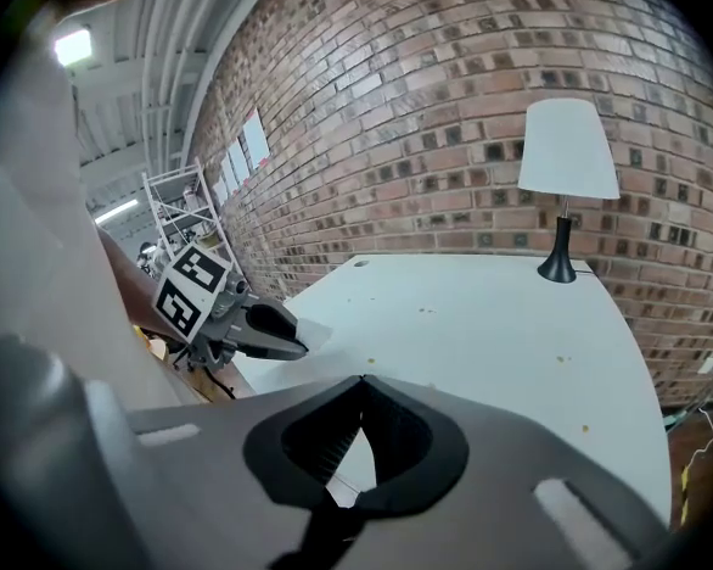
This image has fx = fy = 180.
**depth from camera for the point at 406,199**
55.8 cm

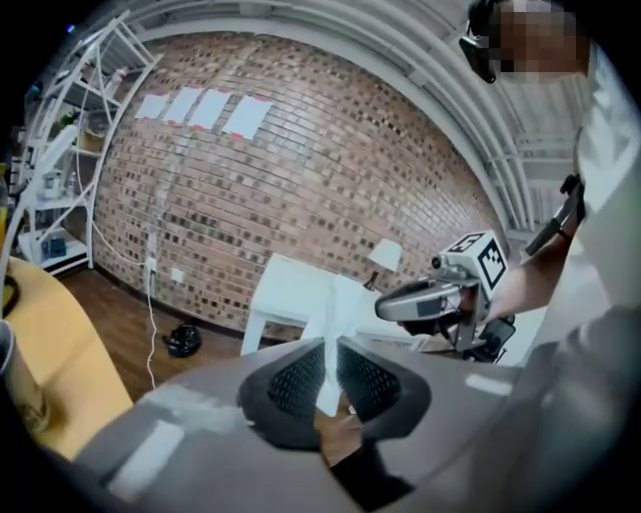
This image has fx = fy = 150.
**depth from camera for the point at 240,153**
73.2 cm

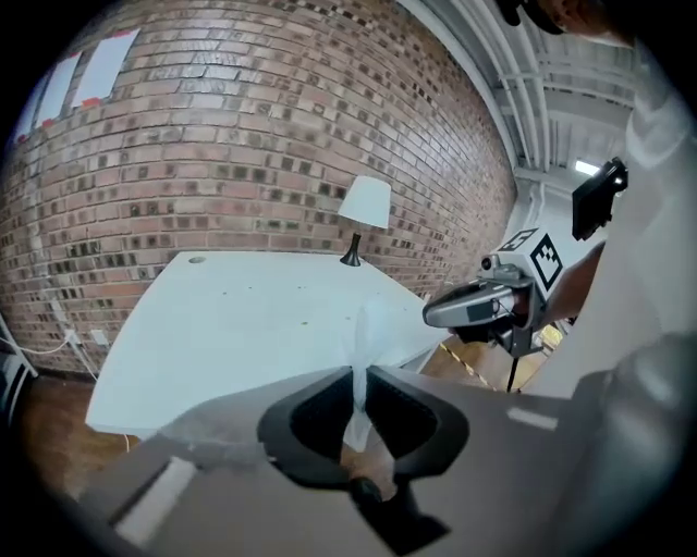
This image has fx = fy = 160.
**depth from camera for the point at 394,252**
103.1 cm

